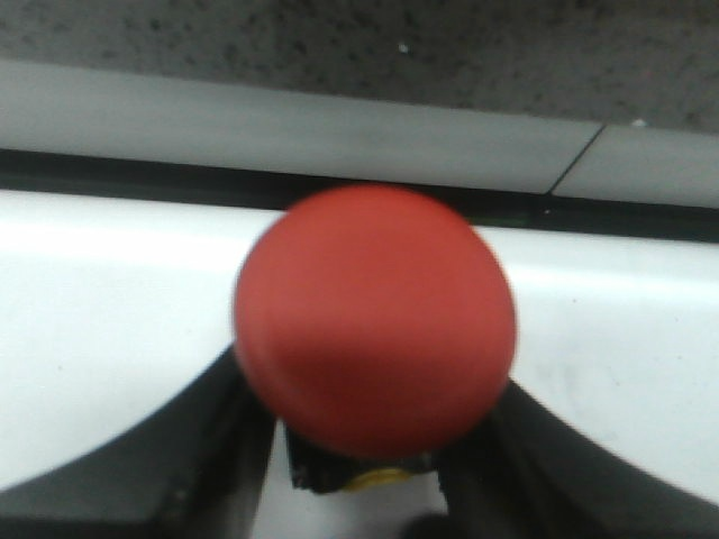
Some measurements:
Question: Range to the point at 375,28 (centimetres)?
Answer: I'd estimate 10.1 cm.

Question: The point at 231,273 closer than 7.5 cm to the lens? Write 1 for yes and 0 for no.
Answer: 0

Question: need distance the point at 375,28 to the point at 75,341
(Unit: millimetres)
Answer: It comes to 106 mm.

